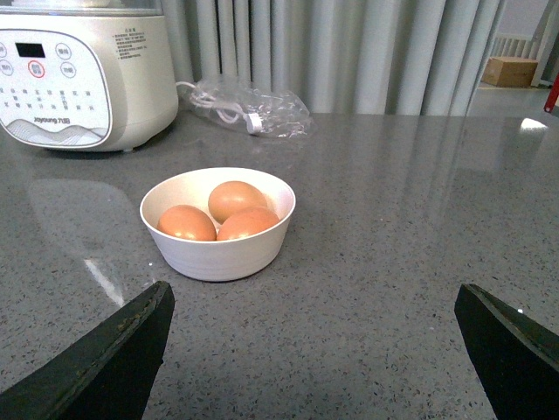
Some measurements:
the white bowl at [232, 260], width 103mm
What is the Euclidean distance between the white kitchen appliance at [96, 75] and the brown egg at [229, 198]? 239mm
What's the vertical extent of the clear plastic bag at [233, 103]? 60mm
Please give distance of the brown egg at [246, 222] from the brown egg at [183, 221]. 47mm
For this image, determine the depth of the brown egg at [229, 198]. 289mm
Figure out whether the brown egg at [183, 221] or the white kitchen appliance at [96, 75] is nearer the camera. the brown egg
